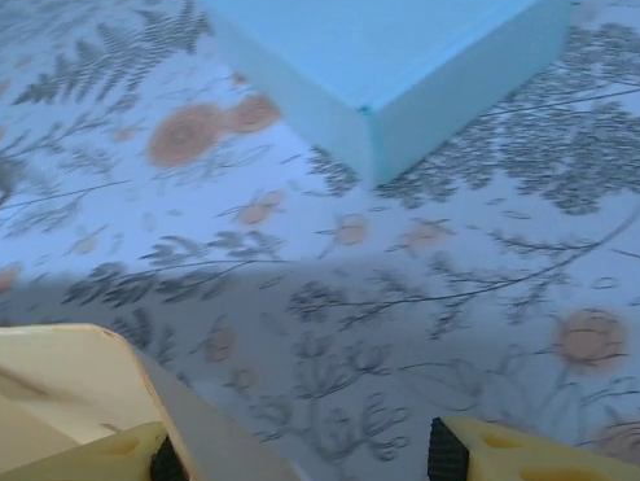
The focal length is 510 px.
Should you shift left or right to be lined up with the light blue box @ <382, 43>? right
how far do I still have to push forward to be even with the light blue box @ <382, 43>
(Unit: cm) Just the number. 14.4
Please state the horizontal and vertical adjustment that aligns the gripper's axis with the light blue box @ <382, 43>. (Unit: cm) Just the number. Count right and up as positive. (3.1, 6.1)
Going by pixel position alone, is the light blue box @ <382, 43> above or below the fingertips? above
